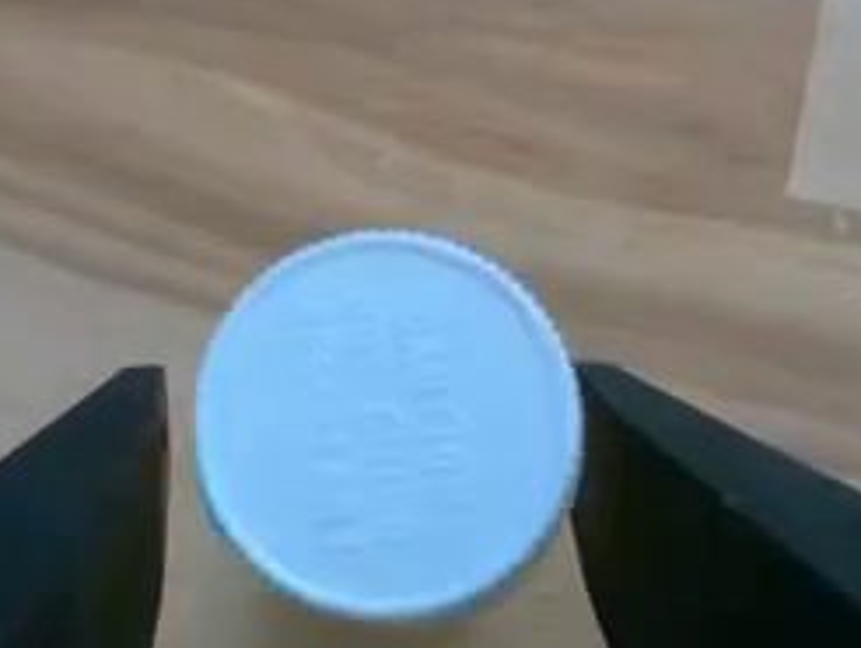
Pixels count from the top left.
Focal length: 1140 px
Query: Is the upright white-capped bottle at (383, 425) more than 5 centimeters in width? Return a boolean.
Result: false
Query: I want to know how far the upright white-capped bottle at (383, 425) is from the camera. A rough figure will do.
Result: The camera is separated from the upright white-capped bottle at (383, 425) by 8 centimeters.
